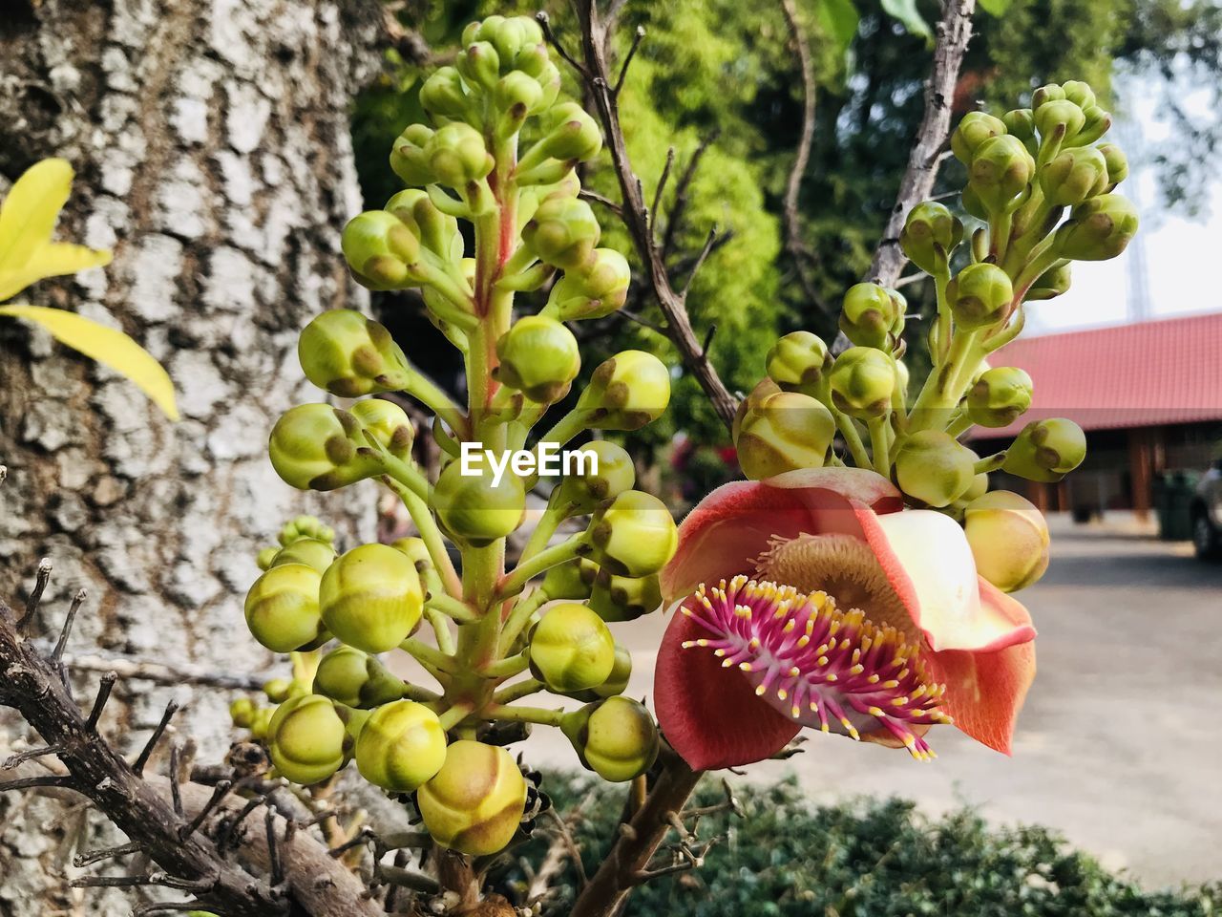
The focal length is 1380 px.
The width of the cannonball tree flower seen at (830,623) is 96 millimeters.
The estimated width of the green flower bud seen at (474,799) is 27 millimeters.
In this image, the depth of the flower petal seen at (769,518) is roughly 381 millimeters.
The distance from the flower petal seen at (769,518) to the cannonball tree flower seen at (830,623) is 37 millimeters.
